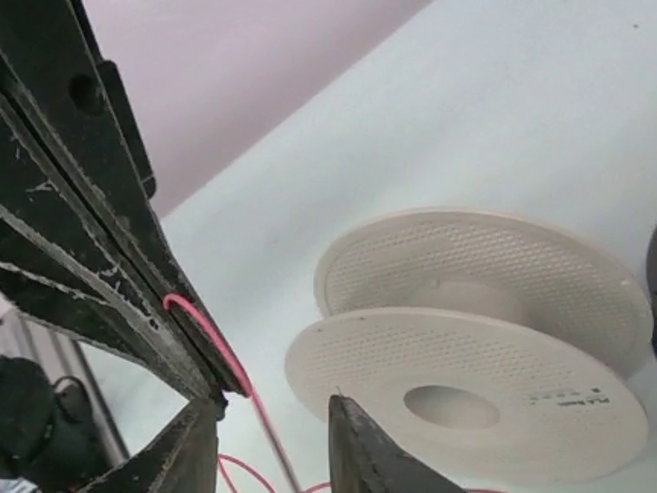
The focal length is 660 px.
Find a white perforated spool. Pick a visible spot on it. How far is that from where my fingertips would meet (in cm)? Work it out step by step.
Where the fingertips would meet: pixel (272, 409), depth: about 14.9 cm
White perforated spool: pixel (557, 429), depth: about 35.3 cm
Forward = object depth - fingertip depth = 35.3 - 14.9 = 20.4 cm
Right of the fingertips: about 15.3 cm
Down from the fingertips: about 3.4 cm
Straight-line distance = sqrt(forward^2 + right^2 + down^2) = sqrt(20.4^2 + 15.3^2 + 3.4^2) = 25.7 cm
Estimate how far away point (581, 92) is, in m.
0.612
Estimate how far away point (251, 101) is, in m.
0.848
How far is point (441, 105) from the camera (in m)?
0.691
